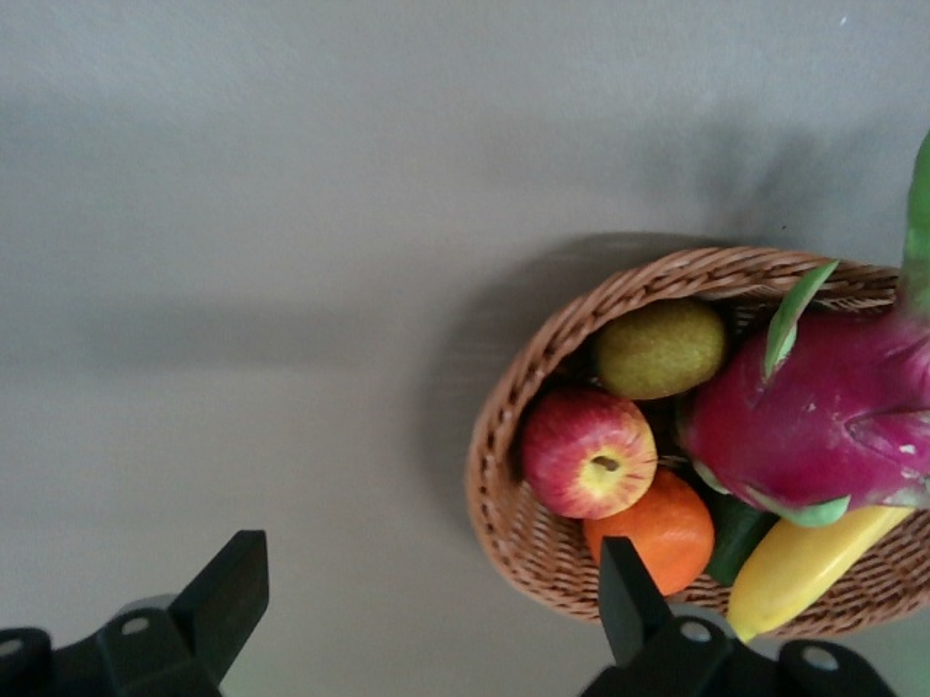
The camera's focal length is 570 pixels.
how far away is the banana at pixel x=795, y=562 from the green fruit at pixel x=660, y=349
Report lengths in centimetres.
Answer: 14.2 centimetres.
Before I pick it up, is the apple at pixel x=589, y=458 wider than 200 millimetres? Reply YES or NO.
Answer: NO.
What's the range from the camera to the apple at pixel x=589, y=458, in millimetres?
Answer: 282 millimetres.
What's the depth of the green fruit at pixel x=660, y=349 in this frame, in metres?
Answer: 0.265 metres.
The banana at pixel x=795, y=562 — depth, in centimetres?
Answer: 29.5 centimetres.
